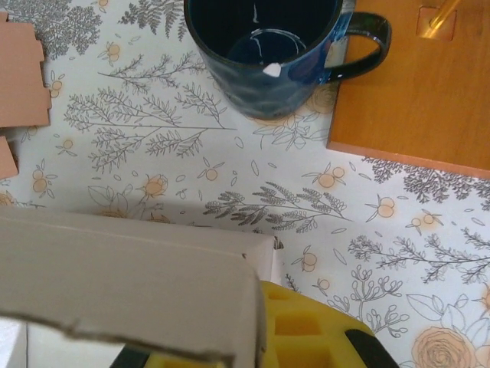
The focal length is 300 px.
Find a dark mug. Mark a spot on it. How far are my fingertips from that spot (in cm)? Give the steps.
Where the fingertips would meet: pixel (251, 297), depth ≈ 9.3 cm
Dark mug: pixel (264, 49), depth ≈ 24.1 cm
Forward = object depth - fingertip depth = 24.1 - 9.3 = 14.8 cm
Right of the fingertips ≈ 1.3 cm
Down from the fingertips ≈ -14.4 cm
Distance = sqrt(forward^2 + right^2 + down^2) = sqrt(14.8^2 + 1.3^2 + (-14.4)^2) = 20.7 cm
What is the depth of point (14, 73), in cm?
25.9
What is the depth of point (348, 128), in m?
0.215
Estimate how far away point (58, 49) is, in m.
0.277
